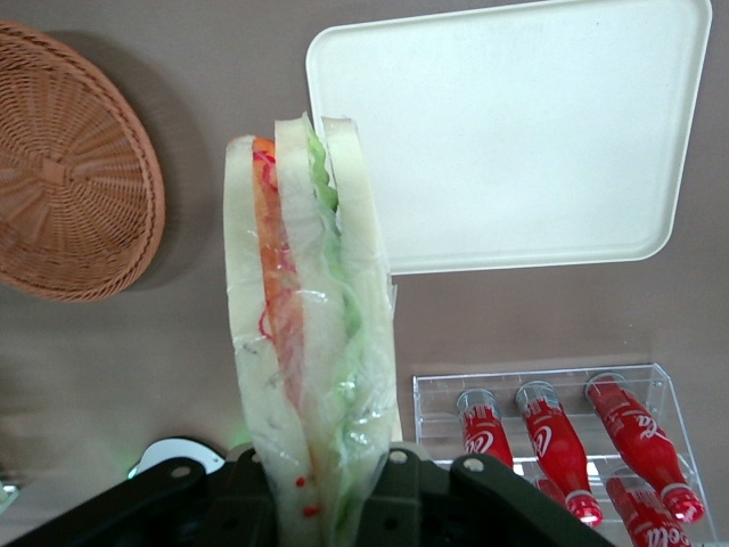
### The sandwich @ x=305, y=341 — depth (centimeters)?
Roughly 10.4 cm

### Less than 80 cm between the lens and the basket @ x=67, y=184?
Yes

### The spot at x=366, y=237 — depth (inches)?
Roughly 4.5 in

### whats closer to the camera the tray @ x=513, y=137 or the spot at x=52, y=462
The tray @ x=513, y=137

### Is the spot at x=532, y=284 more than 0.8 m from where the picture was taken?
No

